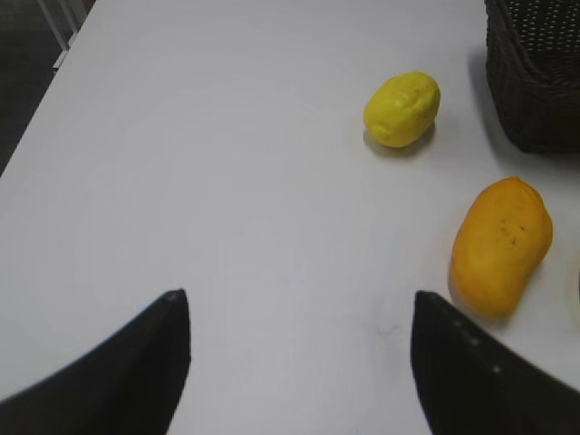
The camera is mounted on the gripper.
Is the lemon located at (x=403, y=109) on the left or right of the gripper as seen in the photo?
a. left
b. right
b.
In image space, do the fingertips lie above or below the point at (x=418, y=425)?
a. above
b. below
a.
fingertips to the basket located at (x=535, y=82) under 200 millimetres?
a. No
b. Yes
a.
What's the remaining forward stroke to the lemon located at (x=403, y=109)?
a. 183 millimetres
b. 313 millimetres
b.
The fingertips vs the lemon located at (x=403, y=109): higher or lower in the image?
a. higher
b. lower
b.
